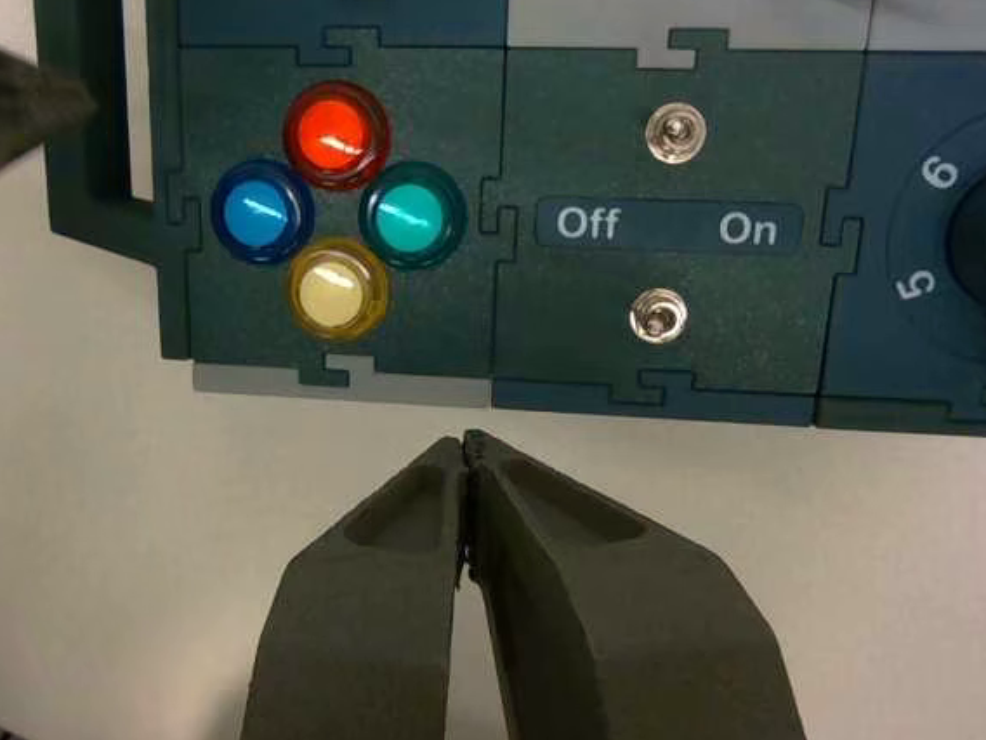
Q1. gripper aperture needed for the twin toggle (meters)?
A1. 0.017 m

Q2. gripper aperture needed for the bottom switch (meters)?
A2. 0.017 m

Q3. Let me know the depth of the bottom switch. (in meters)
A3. 0.223 m

